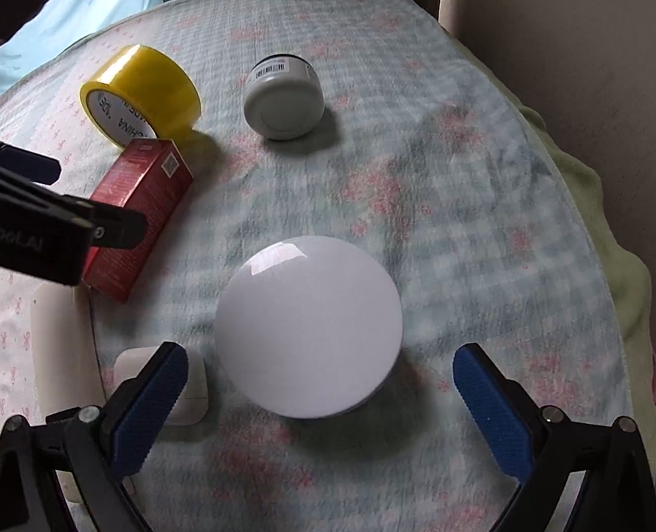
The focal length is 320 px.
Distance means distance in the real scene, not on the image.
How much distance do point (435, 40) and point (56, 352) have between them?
43.8 cm

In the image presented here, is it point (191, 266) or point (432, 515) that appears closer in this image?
point (432, 515)

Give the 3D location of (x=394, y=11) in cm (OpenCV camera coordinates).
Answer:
(9.1, -33.2, 30.3)

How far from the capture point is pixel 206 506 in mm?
115

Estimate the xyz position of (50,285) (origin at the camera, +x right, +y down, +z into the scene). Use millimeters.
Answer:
(-200, 16, 160)

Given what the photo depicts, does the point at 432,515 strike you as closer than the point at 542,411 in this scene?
No

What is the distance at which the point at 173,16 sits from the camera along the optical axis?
0.352 metres

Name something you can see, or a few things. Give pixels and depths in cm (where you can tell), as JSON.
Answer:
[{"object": "broad white lid", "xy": [310, 325], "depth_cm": 10.3}, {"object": "white earbud case", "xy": [195, 381]}]

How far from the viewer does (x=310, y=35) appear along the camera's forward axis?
0.908 ft

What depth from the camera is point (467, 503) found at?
0.362 feet

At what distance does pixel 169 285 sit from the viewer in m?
0.166

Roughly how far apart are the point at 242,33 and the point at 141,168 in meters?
0.257

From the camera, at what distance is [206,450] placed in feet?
0.423

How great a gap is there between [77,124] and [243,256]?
0.970 ft

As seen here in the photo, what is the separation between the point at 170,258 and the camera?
173 millimetres

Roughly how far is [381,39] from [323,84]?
11.4 centimetres

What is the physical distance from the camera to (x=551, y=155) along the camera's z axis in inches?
7.68

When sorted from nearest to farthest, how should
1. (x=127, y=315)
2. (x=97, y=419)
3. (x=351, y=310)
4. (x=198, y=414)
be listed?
1. (x=97, y=419)
2. (x=351, y=310)
3. (x=198, y=414)
4. (x=127, y=315)
